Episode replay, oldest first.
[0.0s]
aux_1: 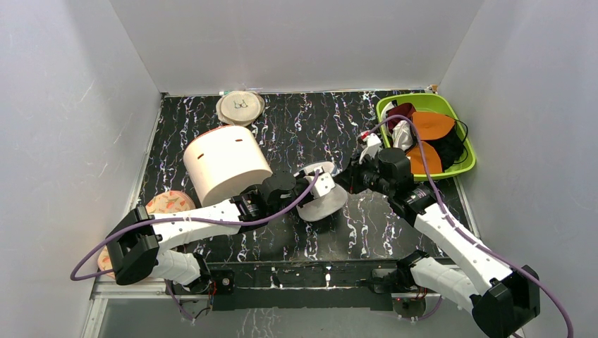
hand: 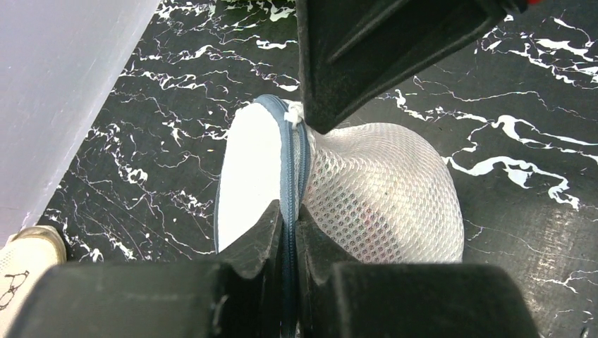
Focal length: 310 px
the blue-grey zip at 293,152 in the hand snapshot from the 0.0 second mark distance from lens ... 13cm
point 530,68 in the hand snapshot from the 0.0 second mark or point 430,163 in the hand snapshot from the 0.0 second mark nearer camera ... Point 430,163 in the hand snapshot from the 0.0 second mark
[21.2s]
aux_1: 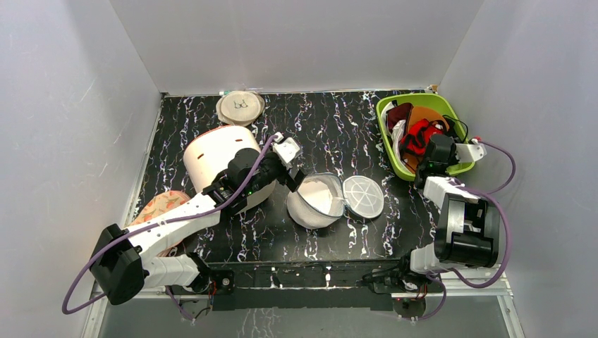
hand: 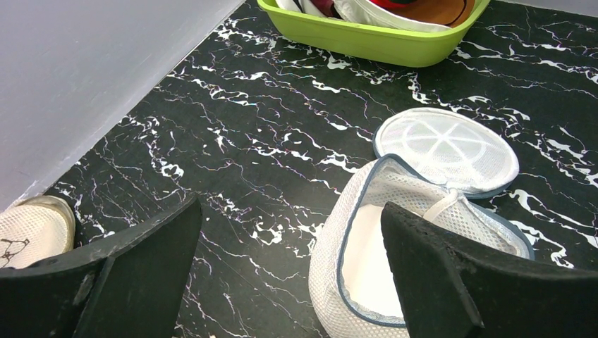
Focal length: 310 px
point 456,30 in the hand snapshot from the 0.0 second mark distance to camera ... 10cm
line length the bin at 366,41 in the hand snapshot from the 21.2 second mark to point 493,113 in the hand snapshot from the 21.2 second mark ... 20cm
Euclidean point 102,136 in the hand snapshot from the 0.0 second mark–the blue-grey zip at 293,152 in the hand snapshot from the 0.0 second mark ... 51cm
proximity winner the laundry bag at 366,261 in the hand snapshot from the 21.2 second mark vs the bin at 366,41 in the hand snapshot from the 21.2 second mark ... The laundry bag
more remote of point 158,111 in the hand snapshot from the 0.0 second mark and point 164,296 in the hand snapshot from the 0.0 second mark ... Point 158,111 in the hand snapshot from the 0.0 second mark
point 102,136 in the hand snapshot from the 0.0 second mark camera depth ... 52cm
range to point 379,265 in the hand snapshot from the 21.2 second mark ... 30cm
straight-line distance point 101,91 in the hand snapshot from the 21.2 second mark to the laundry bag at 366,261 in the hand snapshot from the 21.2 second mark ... 52cm
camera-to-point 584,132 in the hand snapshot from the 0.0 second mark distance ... 25cm
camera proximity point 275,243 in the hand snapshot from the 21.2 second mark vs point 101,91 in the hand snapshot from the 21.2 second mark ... Point 275,243 in the hand snapshot from the 21.2 second mark
